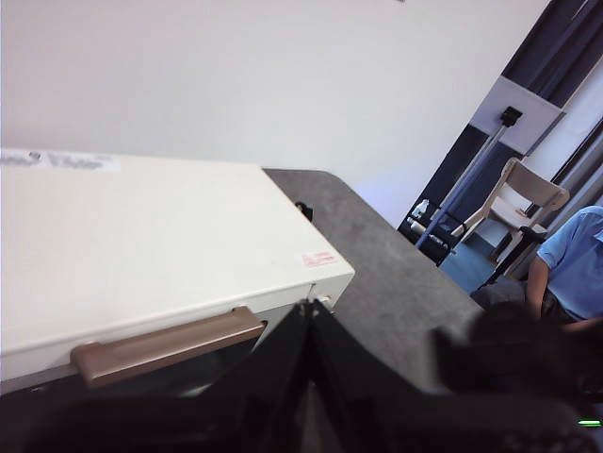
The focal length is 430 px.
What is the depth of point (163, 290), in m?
0.307
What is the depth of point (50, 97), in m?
0.647
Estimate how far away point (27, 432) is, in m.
0.283
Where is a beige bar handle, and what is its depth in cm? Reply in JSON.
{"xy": [111, 362], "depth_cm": 25.4}
